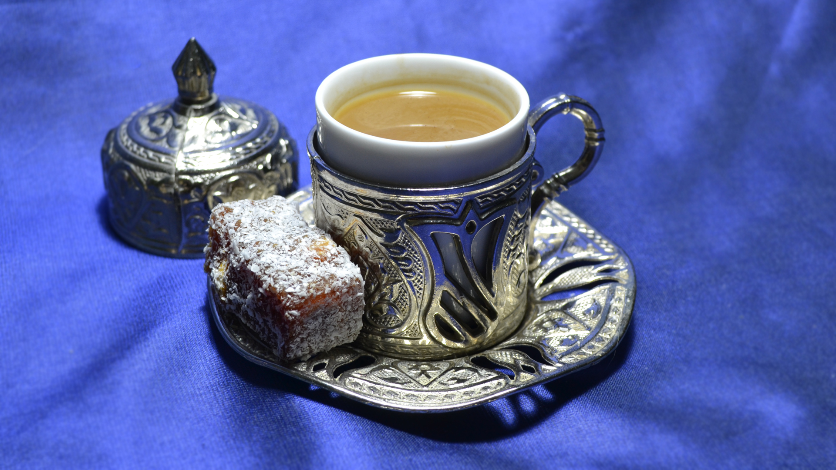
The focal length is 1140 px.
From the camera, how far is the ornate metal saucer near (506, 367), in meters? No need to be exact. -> 0.32
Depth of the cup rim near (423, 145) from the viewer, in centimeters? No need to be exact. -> 29
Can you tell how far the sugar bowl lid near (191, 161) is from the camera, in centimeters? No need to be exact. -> 37
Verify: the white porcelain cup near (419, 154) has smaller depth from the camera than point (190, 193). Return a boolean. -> true
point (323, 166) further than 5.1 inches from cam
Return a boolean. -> true
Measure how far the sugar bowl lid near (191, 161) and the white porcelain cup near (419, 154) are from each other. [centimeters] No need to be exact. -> 10
